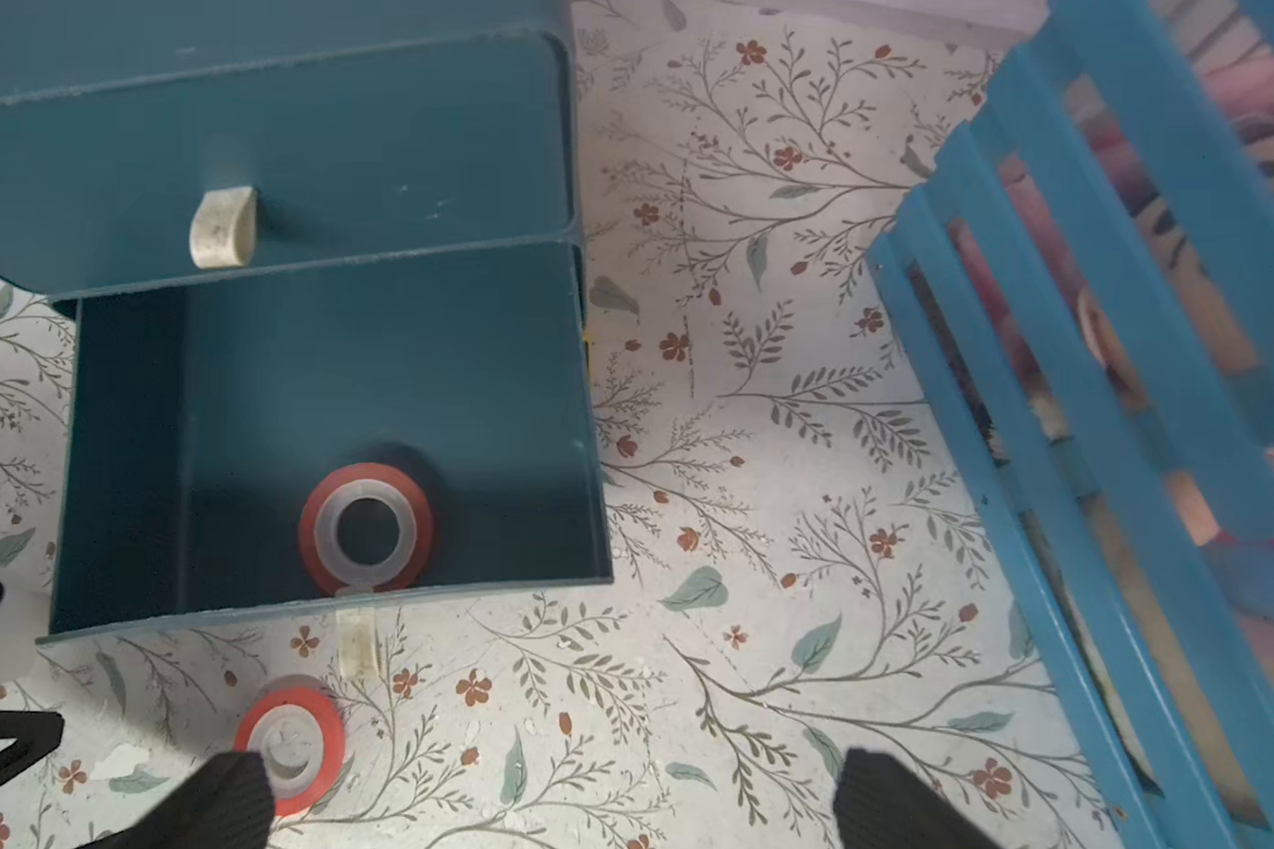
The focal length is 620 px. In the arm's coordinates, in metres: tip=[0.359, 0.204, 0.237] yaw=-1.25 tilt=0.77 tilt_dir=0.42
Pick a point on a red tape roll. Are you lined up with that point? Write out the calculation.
Red tape roll: pixel (303, 697)
Going straight down, the gripper lands at: (596, 693)
Offset right in the image ≈ -0.151 m
Offset up in the image ≈ -0.004 m
Image right, in the arm's axes = (cos(yaw), sin(yaw)) = (cos(-1.25), sin(-1.25)) = (0.315, -0.949)
Image up, in the arm's axes = (-sin(yaw), cos(yaw)) = (0.949, 0.315)
Move = offset right * image right + offset up * image up = -0.151 * (0.315, -0.949) + (-0.004) * (0.949, 0.315) = (-0.051, 0.142) m
New position = tip + move = (0.359, 0.204) + (-0.051, 0.142) = (0.308, 0.346) m
Distance to move = sqrt((-0.051)^2 + 0.142^2) = 0.151 m
Lined up (within 0.02 m)? 0.151 >= 0.02, so no
